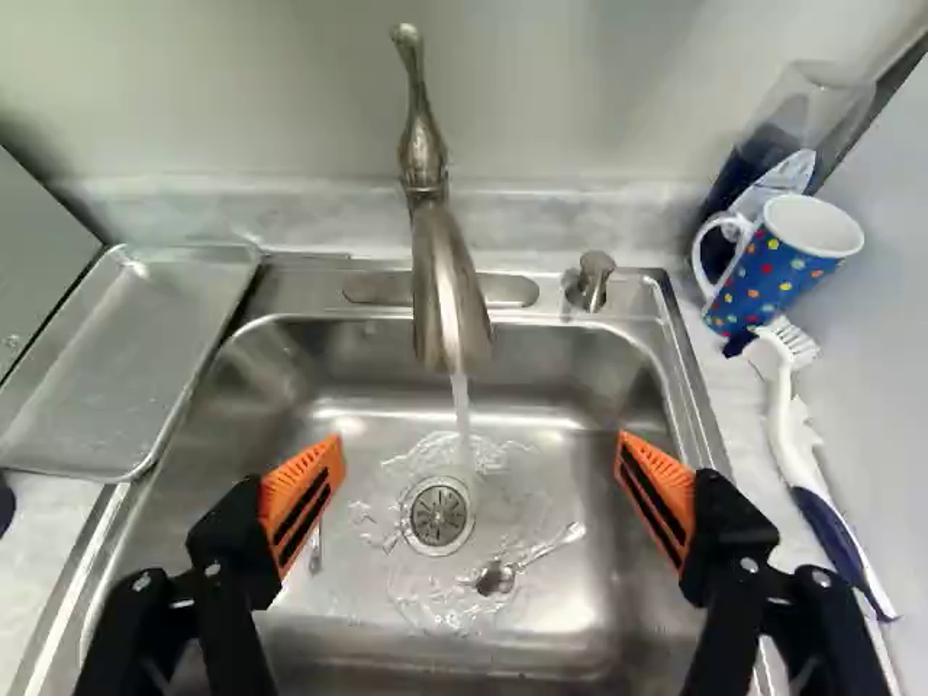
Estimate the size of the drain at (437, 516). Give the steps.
True size: about 9.7 cm
Edges: (403, 516), (470, 516)
Size in the image = 470 - 403 = 67 px
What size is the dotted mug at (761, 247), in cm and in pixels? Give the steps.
True size: about 9.6 cm
Edges: (737, 215), (798, 295)
Size in the image = sqrt((798 - 737)^2 + (295 - 215)^2) = 101 px
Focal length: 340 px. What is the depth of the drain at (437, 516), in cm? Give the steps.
Depth = focal length * true size / size in the image = 340 * 9.7 / 67 = 49.2 cm
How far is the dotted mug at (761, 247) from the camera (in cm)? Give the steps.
Depth = focal length * true size / size in the image = 340 * 9.6 / 101 = 32.3 cm
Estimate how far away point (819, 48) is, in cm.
28.1
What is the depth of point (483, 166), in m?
0.41
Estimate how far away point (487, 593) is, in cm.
45.0
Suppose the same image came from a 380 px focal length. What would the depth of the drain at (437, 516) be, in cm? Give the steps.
Depth = focal length * true size / size in the image = 380 * 9.7 / 67 = 55.0 cm
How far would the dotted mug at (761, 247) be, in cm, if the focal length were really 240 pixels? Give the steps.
Depth = focal length * true size / size in the image = 240 * 9.6 / 101 = 22.8 cm
